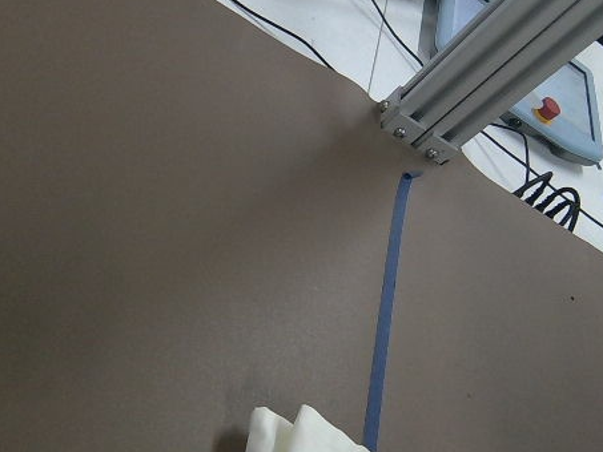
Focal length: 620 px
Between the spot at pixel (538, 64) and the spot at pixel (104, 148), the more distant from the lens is the spot at pixel (538, 64).
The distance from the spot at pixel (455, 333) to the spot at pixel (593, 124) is 24.3in.
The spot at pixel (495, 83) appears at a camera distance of 17.5in.
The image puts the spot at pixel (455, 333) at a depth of 17.0in.
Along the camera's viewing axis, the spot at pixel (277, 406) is 13.0in out.
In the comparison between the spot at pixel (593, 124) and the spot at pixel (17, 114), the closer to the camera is the spot at pixel (17, 114).
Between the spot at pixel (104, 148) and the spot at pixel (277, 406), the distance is 6.8in.
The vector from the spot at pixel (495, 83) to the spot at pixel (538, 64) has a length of 1.2in.
